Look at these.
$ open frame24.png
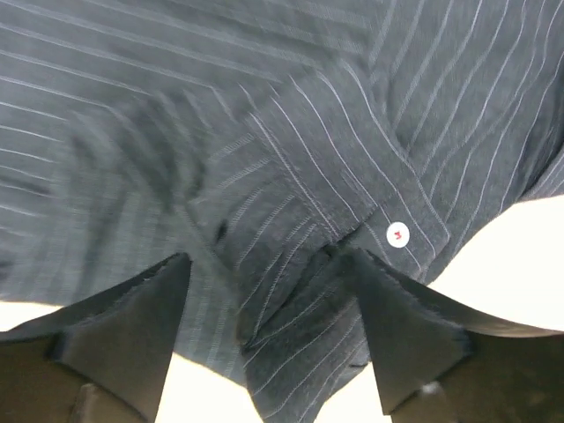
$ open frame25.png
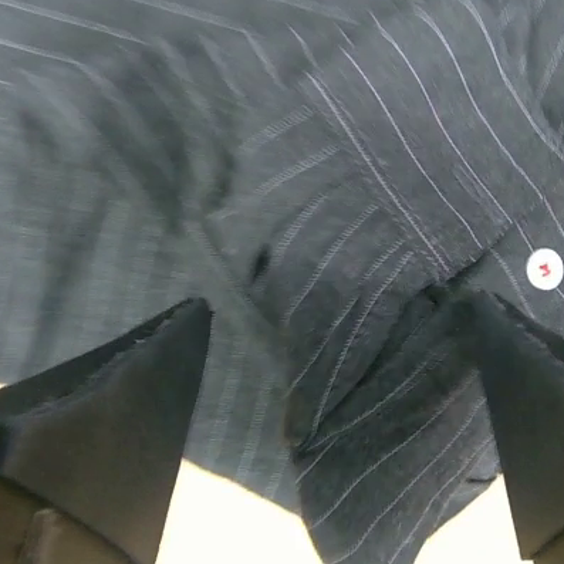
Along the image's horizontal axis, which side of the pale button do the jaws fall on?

left

